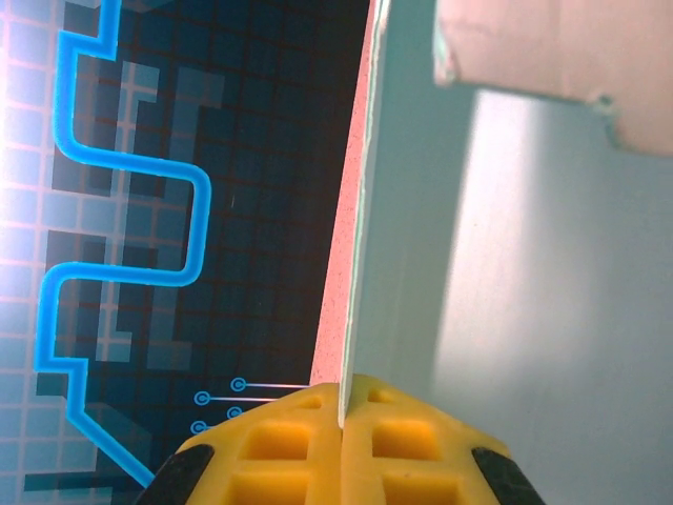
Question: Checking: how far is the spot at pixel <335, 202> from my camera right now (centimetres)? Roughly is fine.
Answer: It's 47 cm away.

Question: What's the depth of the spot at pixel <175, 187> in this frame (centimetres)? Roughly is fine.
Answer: Depth: 43 cm.

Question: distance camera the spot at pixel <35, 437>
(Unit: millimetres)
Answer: Somewhere near 430 mm.

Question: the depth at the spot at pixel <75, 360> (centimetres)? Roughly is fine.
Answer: About 43 cm.

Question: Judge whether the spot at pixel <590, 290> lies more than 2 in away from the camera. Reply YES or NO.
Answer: YES

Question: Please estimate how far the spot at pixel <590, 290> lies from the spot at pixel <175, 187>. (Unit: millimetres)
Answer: approx 405 mm

